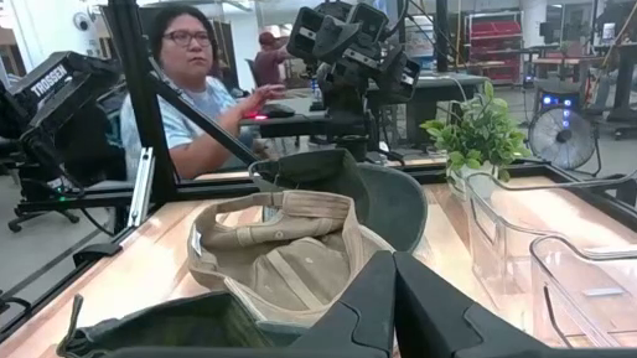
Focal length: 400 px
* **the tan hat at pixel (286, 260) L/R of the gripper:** left
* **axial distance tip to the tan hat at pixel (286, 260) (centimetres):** 31.3
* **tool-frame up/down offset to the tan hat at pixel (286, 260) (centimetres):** 17.8 down
